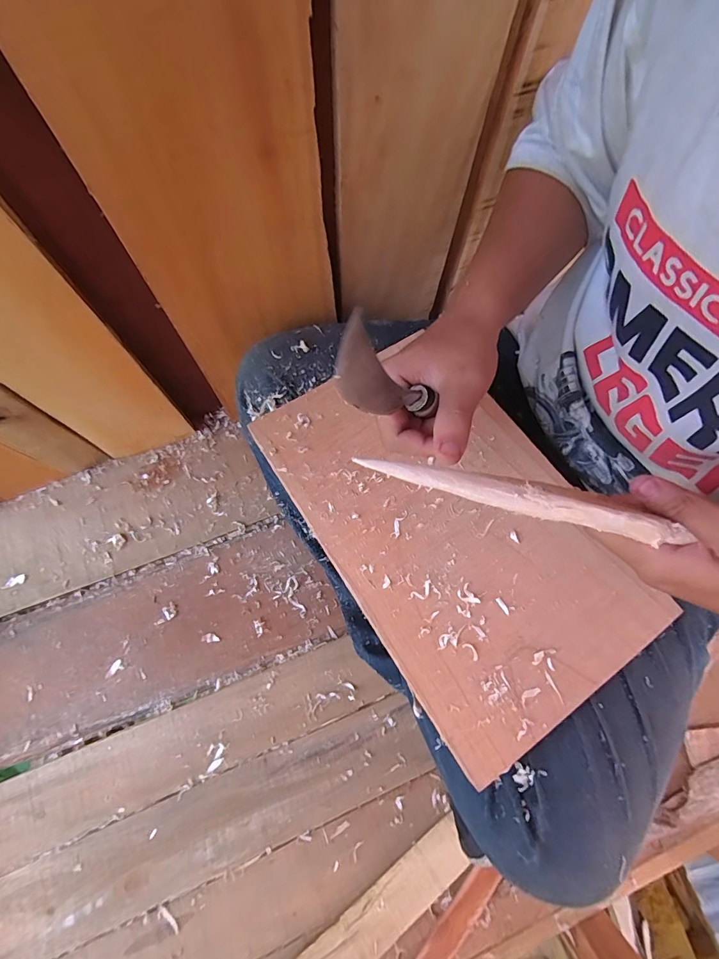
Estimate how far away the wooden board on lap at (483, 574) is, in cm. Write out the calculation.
Endpoints: (308, 391), (585, 702)
Physical span ≈ 34.6 cm
Span in pixels = √((585 − 308)² + (702 − 391)²) = 416 px
Focal length ≈ 410 px
Depth = focal length × physical span ÷ span in pixels = 410 × 34.6 ÷ 416 = 34.1 cm
